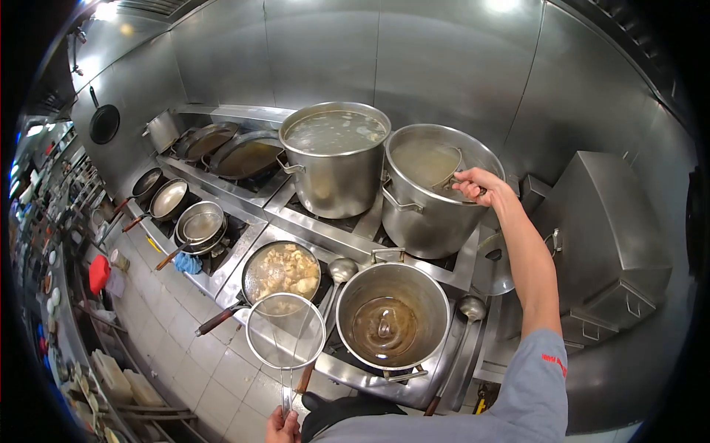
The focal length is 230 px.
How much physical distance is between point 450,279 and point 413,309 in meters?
0.163

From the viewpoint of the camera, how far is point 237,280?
79.9 cm

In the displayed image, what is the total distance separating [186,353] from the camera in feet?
3.619

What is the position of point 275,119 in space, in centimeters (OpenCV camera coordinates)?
(-42.8, -54.0, 104.1)

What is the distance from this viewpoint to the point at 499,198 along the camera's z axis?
39.0cm

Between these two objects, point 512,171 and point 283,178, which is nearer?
point 512,171

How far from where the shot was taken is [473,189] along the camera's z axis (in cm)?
43.9

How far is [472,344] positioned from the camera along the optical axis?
0.643 metres

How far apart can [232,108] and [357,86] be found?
82.9 centimetres

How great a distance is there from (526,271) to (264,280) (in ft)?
2.415

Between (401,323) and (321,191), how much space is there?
531mm

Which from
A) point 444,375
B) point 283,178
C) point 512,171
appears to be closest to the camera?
point 444,375

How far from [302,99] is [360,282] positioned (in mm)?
870

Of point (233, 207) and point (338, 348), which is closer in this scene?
point (338, 348)

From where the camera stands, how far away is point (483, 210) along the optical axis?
0.604 metres

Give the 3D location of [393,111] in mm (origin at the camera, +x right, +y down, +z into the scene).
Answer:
(139, -438, 809)

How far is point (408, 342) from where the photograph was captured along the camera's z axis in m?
0.654

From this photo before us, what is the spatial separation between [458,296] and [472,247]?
19.2 cm

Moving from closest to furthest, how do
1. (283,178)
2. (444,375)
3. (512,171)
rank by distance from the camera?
(444,375), (512,171), (283,178)

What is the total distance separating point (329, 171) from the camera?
72.1cm

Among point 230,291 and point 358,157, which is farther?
point 230,291

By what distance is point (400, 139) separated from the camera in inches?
25.12

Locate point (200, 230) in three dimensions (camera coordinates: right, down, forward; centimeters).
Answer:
(-67.4, 3.1, 81.0)
